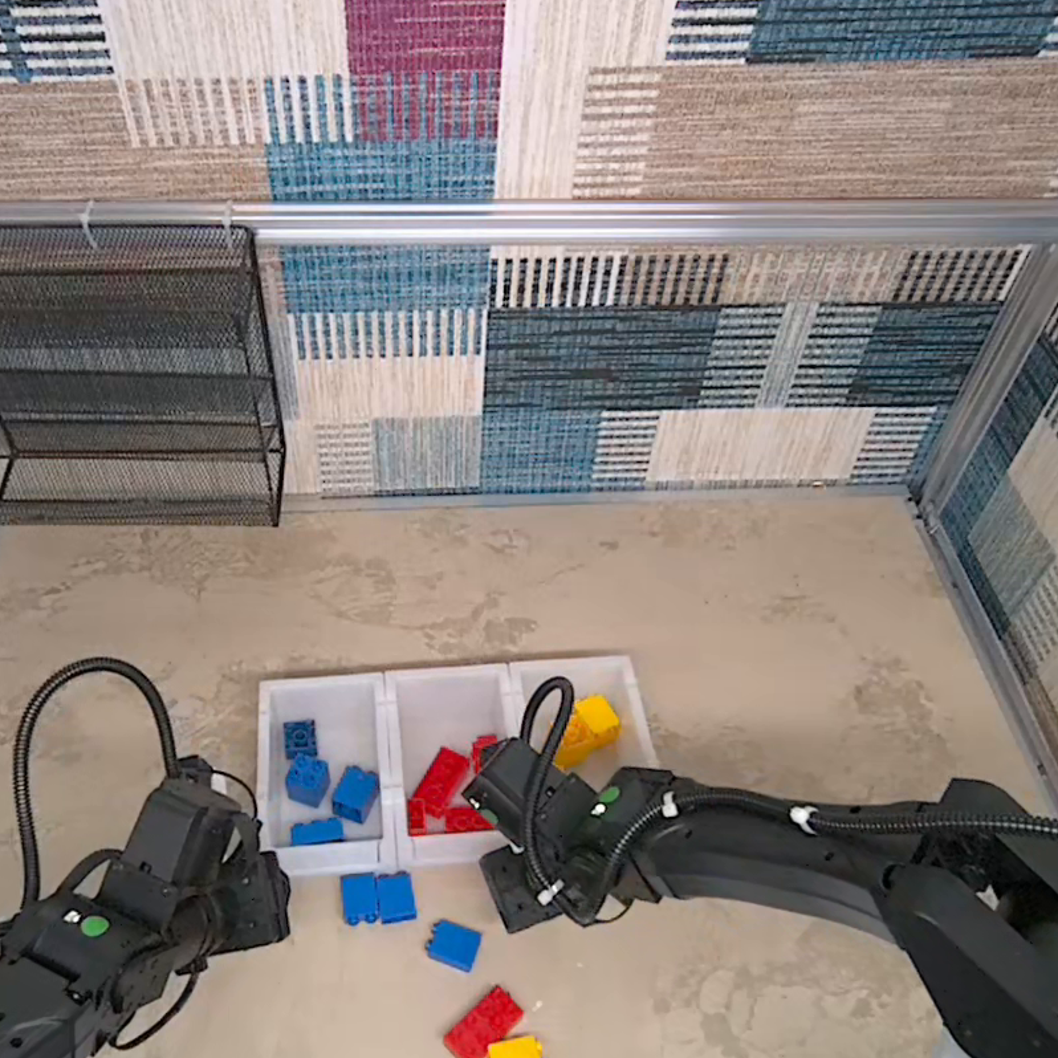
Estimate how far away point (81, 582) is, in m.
1.160
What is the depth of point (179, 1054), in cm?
82.8
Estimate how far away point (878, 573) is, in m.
1.163
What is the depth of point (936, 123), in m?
0.910
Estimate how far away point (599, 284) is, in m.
1.048
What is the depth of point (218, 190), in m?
0.952
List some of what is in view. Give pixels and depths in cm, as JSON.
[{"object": "blue lego pair back", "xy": [385, 899], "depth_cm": 90.3}, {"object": "black wire shelf rack", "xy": [76, 374], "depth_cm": 111.4}]
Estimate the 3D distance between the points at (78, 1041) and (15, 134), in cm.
76.6
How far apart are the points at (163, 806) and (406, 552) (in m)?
0.597
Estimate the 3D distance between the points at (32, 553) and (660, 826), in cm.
85.6
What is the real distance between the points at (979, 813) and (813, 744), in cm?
53.1
